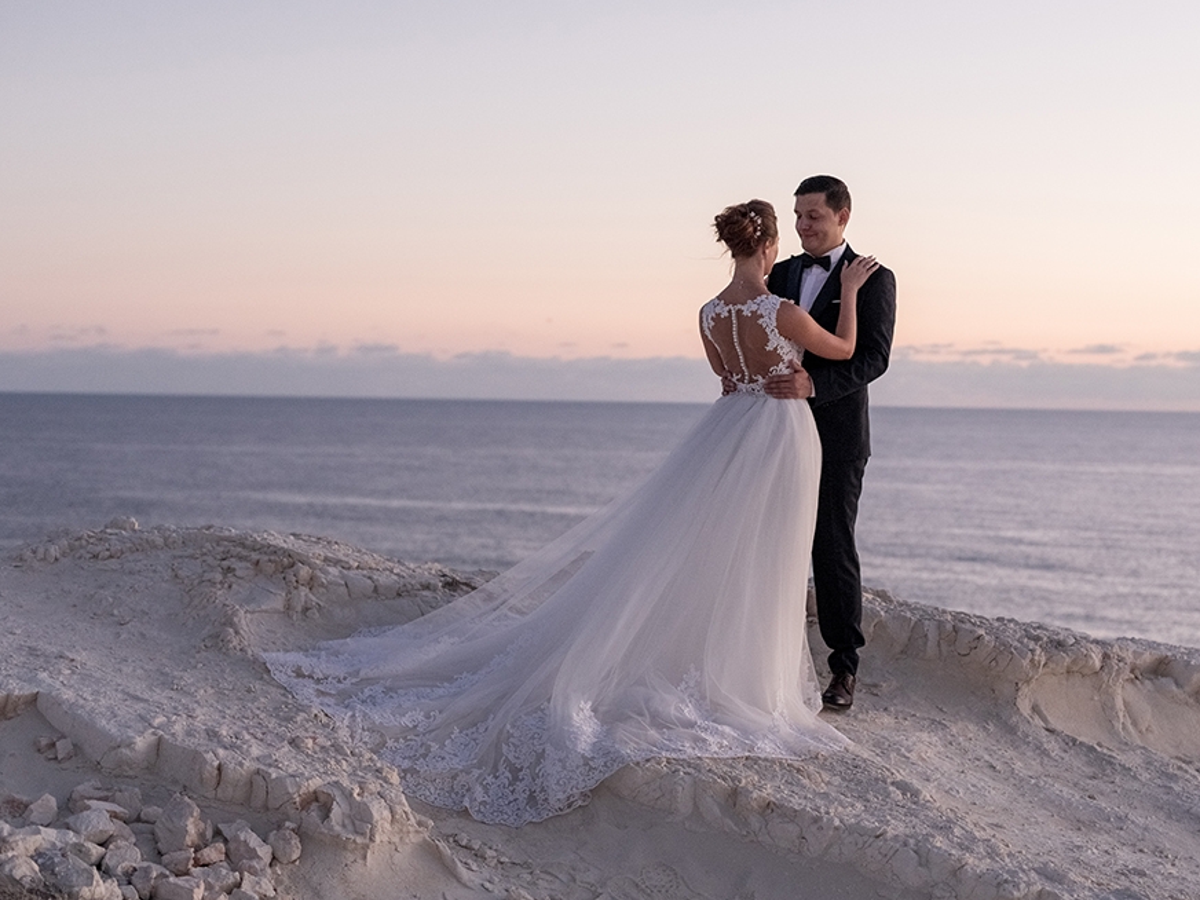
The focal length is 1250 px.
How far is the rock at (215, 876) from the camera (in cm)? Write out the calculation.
Edges: (191, 874), (240, 875)
Real size ≈ 16.2 cm
Size in pixels = √((240 - 191)² + (875 - 874)²) = 49 px
Depth = focal length · real size / size in pixels = 1250 · 16.2 / 49 = 413.3 cm
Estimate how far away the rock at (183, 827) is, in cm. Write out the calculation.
Edges: (178, 793), (178, 851)
Real size ≈ 20.5 cm
Size in pixels = 851 - 793 = 58 px
Depth = focal length · real size / size in pixels = 1250 · 20.5 / 58 = 441.8 cm
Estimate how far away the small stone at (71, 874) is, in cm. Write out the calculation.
Edges: (41, 866), (101, 883)
Real size ≈ 19.6 cm
Size in pixels = √((101 - 41)² + (883 - 866)²) = 62 px
Depth = focal length · real size / size in pixels = 1250 · 19.6 / 62 = 395.2 cm
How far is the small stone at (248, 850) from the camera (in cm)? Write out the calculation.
Edges: (242, 820), (243, 870)
Real size ≈ 17.5 cm
Size in pixels = √((243 - 242)² + (870 - 820)²) = 50 px
Depth = focal length · real size / size in pixels = 1250 · 17.5 / 50 = 437.5 cm
